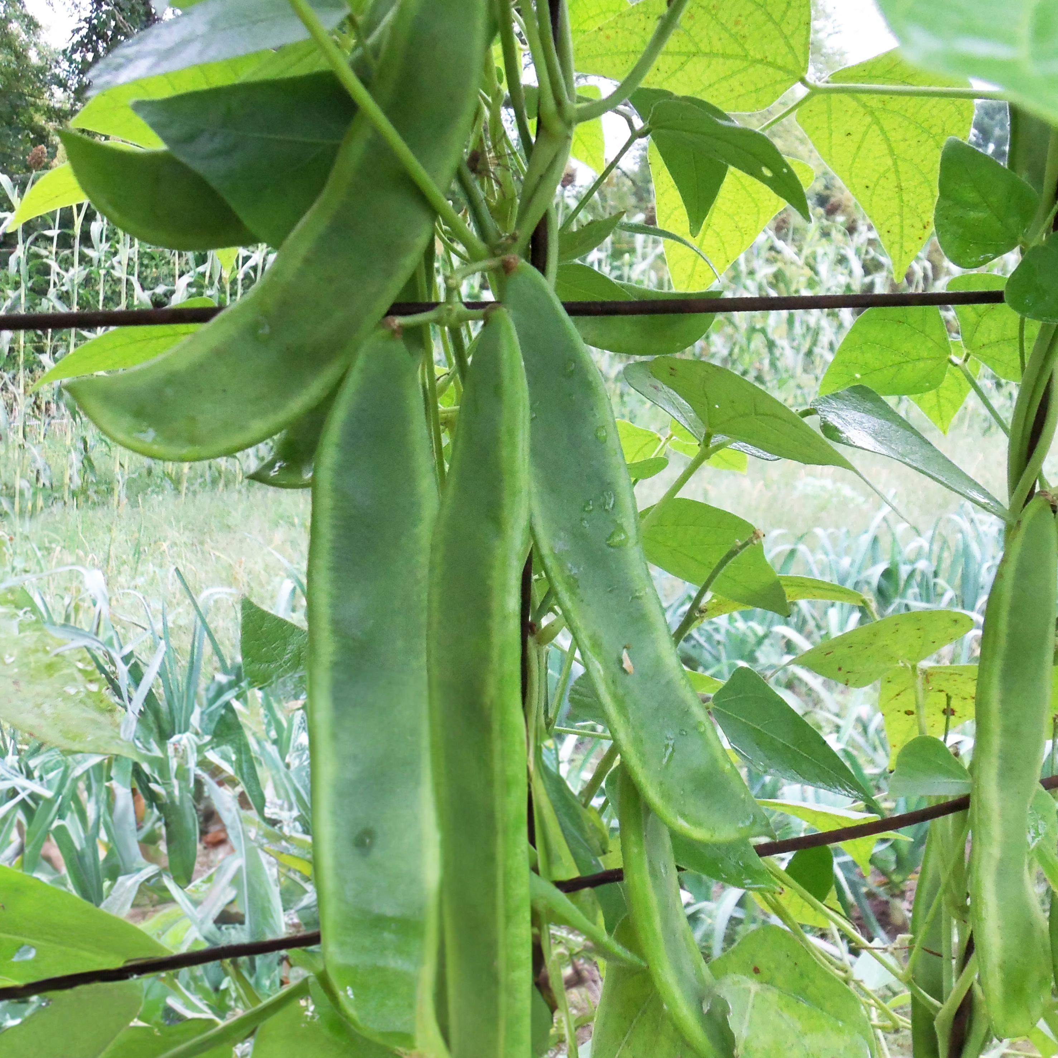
Q: Tell me the distance between the camera and the large green leaf @ 888,148. Use millimetres.
A: It's about 474 millimetres away.
Q: I need to know: is the green stem @ 711,582 over 840 millimetres from the camera?
A: nope
Q: Distance, the spot at pixel 931,764 to the bean plant leaf @ 734,410, in millimetres?
A: 118 millimetres
